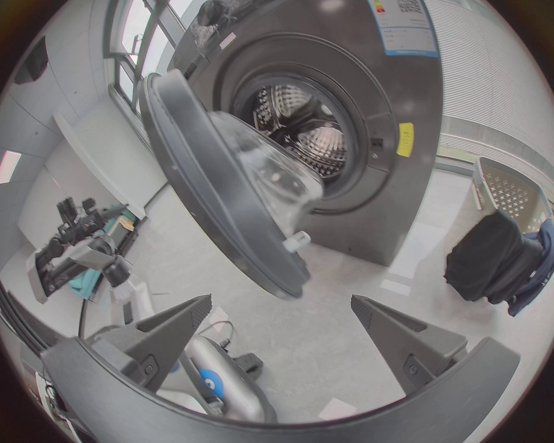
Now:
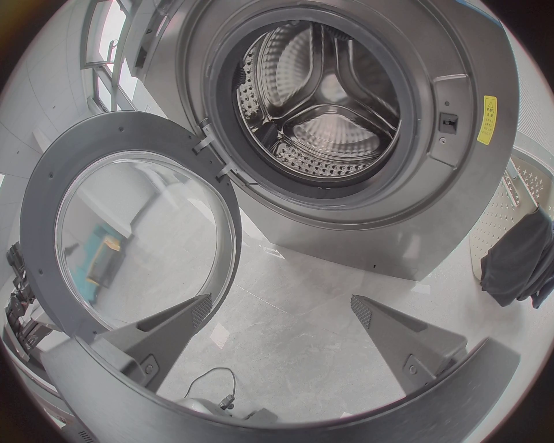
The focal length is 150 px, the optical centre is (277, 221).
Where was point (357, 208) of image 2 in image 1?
[327, 198]
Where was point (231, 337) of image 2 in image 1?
[231, 300]
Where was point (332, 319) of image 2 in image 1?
[313, 290]
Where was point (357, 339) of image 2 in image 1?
[331, 308]
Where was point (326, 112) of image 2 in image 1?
[323, 125]
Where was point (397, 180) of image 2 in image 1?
[347, 181]
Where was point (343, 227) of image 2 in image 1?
[322, 213]
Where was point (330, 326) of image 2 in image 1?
[311, 295]
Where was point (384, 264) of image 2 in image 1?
[356, 248]
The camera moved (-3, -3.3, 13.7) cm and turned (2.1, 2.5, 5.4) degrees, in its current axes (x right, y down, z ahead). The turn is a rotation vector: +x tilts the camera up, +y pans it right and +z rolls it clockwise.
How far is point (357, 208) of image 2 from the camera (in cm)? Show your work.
In image 1: (327, 198)
Lens distortion: too large to triangulate
Depth ≈ 23.6 cm
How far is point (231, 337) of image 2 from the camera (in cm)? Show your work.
In image 1: (231, 300)
Lens distortion: too large to triangulate
Depth ≈ 48.4 cm
